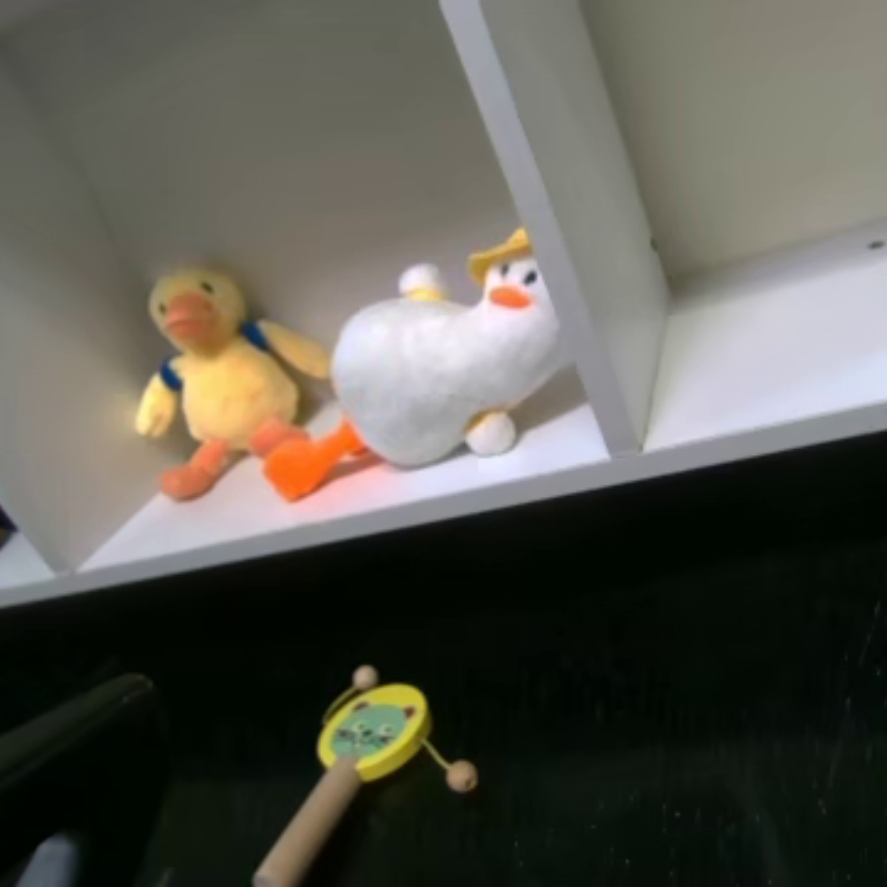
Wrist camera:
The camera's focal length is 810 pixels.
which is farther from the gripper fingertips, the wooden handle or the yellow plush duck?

the yellow plush duck

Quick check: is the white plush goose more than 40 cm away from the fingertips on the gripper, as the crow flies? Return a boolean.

false

